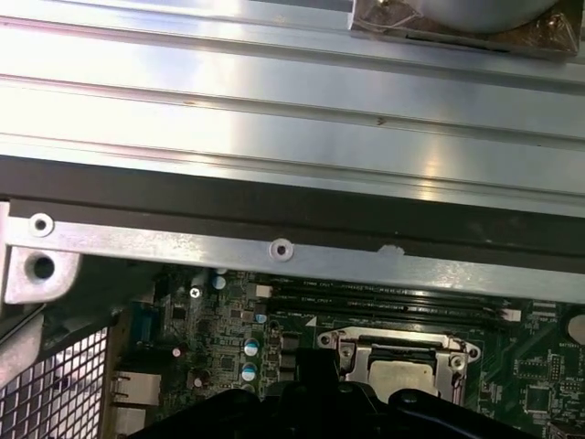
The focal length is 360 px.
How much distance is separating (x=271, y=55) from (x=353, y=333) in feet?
0.635

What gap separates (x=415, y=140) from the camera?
25.7 cm

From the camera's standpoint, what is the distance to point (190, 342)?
22.1 centimetres

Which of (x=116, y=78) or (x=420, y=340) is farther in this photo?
(x=116, y=78)

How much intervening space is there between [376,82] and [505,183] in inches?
4.59

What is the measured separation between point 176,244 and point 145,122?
204mm

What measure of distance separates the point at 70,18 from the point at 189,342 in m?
0.232

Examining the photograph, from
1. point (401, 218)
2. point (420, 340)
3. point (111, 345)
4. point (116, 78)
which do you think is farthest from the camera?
point (116, 78)

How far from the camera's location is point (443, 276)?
0.251 feet

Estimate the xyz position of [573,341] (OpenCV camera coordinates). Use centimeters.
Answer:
(17.9, 7.4, 22.6)

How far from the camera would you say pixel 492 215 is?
0.248ft

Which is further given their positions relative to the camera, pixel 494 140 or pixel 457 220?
pixel 494 140

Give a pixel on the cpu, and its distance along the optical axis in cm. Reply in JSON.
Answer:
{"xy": [402, 371], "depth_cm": 21.7}

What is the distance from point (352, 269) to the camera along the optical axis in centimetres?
7.6

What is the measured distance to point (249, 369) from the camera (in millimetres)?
214

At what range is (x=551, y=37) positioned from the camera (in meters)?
0.249

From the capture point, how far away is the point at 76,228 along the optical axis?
7.5cm

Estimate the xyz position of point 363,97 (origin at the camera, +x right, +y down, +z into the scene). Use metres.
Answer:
(0.051, -0.089, 0.254)
